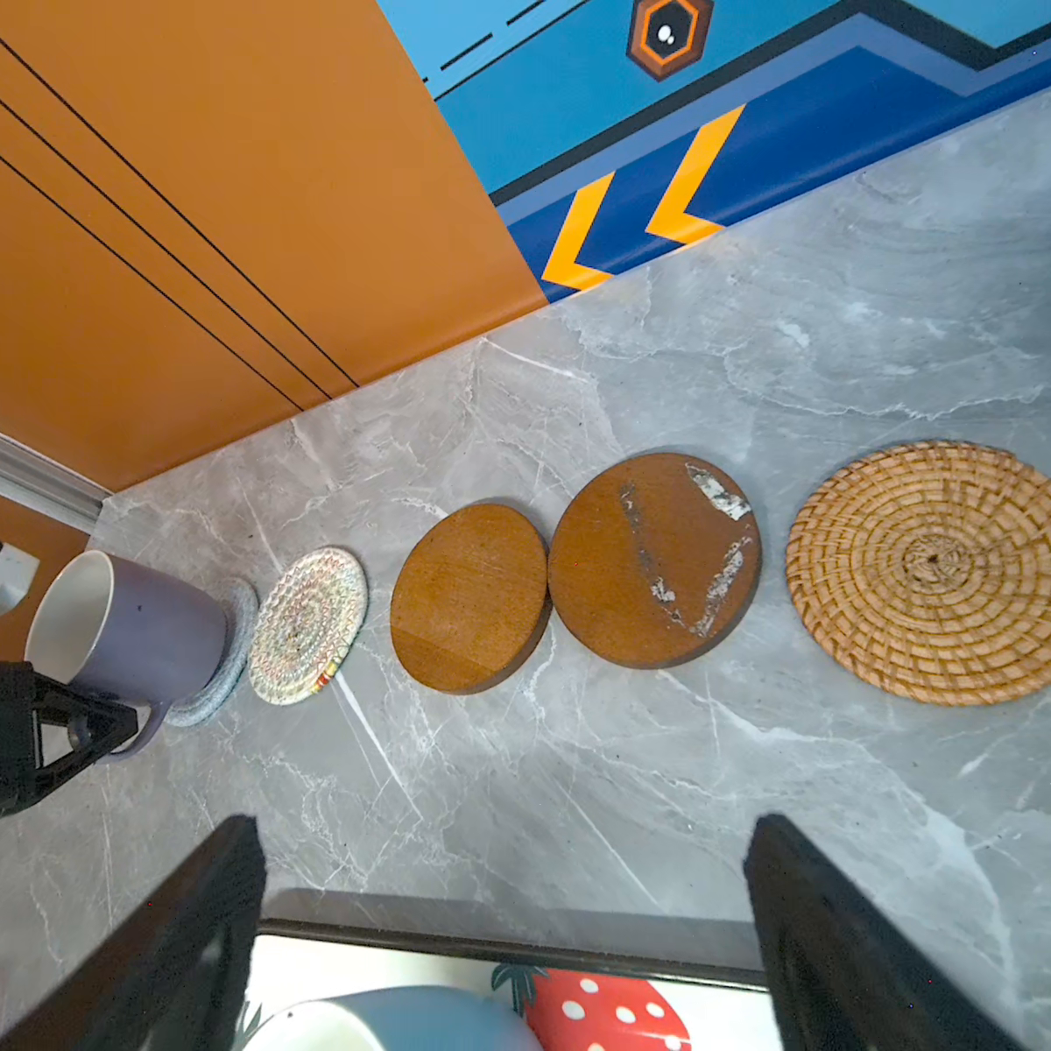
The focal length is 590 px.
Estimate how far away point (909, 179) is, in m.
0.337
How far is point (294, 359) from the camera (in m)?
0.538
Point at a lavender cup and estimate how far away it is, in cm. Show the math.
Position in the image: (148, 627)
Endpoints: (60, 574), (186, 697)
Apparent size = √((186 - 60)² + (697 - 574)²) = 176 px
True size ≈ 11.6 cm
Distance from the camera = focal length × true size / apparent size = 590 × 11.6 / 176 = 38.9 cm
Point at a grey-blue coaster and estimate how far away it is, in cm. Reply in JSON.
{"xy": [229, 655], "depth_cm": 43.5}
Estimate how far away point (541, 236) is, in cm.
43.0
